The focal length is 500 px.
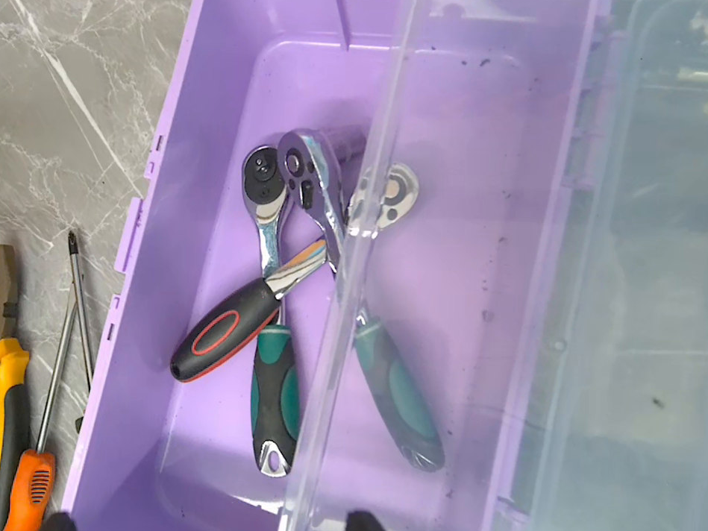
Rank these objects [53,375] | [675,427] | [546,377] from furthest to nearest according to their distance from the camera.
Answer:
[53,375]
[675,427]
[546,377]

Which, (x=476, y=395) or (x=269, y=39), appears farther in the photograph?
(x=269, y=39)

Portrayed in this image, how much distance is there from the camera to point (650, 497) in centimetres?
24.1

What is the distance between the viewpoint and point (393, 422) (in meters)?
0.238

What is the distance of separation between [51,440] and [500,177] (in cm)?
27.8

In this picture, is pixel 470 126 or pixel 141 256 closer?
pixel 141 256

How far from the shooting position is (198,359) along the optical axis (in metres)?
0.238

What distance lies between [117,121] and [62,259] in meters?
0.090

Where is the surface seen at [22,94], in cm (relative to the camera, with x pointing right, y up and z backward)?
(-23.0, 11.3, -30.1)

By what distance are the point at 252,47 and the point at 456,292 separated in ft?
0.520

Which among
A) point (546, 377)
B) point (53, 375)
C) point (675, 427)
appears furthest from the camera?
point (53, 375)

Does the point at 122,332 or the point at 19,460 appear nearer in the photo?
the point at 122,332

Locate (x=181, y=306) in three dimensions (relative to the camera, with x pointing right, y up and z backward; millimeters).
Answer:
(-90, -21, -250)

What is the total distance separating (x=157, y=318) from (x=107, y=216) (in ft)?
0.314

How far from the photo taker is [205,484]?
25.4 centimetres

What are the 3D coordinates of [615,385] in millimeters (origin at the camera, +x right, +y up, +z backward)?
(101, -46, -247)

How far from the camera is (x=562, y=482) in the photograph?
9.61 inches

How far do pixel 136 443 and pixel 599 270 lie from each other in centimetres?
22.2

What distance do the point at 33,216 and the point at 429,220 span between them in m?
0.242

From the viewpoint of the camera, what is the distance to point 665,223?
25.4 cm

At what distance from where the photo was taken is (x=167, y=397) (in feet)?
0.833

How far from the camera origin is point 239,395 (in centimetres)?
25.9

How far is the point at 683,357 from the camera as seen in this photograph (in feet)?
0.810
